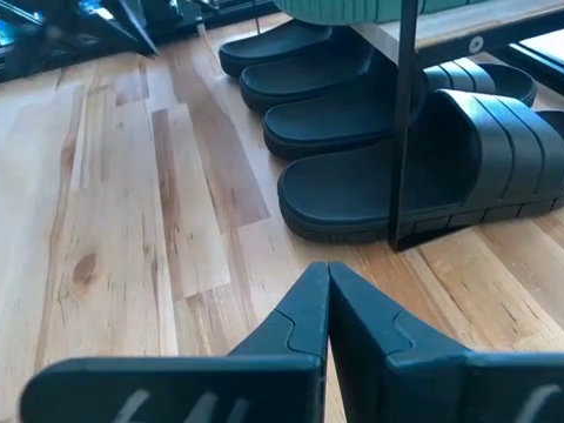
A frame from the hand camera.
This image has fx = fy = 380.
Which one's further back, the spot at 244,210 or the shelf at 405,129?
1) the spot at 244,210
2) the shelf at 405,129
1)

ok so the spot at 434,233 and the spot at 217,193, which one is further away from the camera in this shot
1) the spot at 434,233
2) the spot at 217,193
2)

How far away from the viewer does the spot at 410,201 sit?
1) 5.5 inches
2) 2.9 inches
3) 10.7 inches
3)

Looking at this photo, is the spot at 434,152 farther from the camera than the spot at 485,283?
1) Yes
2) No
1)

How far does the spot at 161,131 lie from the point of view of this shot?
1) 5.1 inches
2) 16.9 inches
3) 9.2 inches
2)

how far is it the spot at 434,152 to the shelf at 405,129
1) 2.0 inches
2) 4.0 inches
2)

